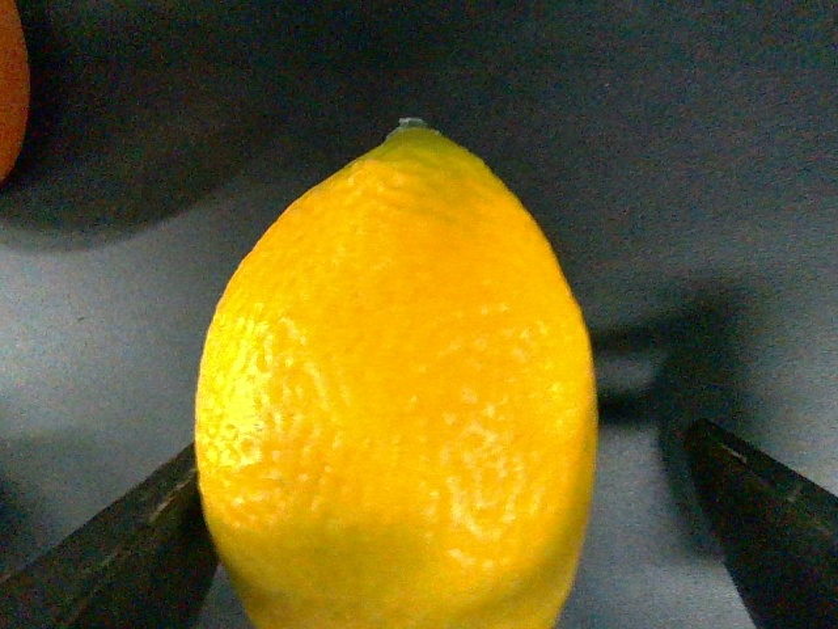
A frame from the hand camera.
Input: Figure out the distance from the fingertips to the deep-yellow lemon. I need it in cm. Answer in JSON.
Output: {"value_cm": 4.1}
